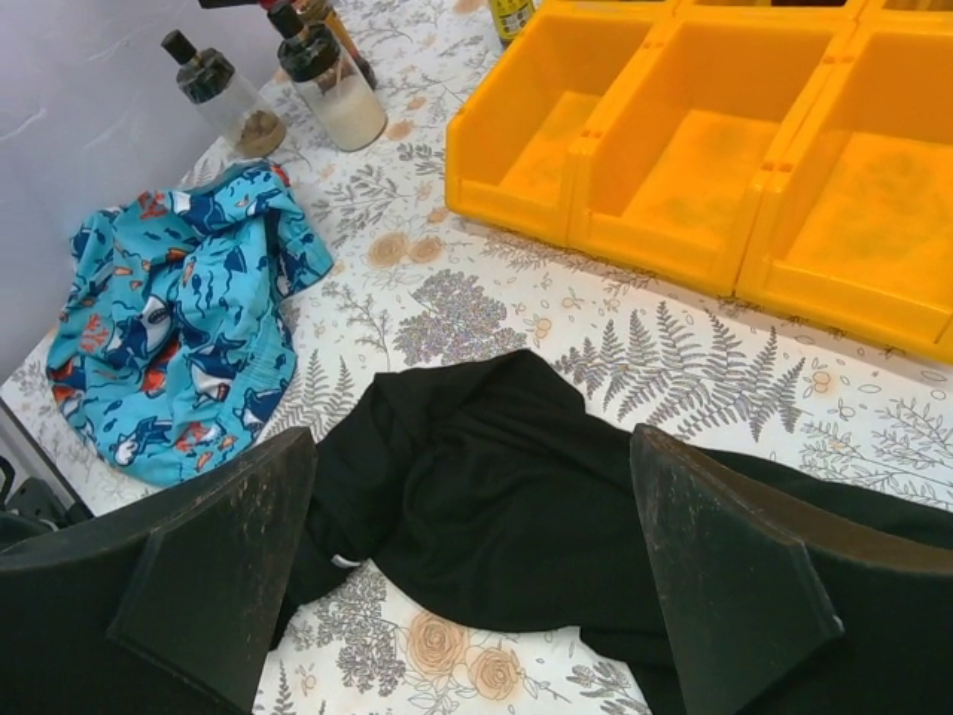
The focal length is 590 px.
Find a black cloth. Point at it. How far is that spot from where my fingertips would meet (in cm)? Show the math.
Where the fingertips would meet: at (471, 439), depth: about 14.9 cm
Black cloth: at (471, 477), depth: about 36.3 cm
Forward = object depth - fingertip depth = 36.3 - 14.9 = 21.4 cm
Right of the fingertips: about -0.2 cm
Down from the fingertips: about 5.1 cm
Distance = sqrt(forward^2 + right^2 + down^2) = sqrt(21.4^2 + (-0.2)^2 + 5.1^2) = 22.0 cm
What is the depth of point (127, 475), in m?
0.516
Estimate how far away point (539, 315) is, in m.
0.437
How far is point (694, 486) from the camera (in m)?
0.106
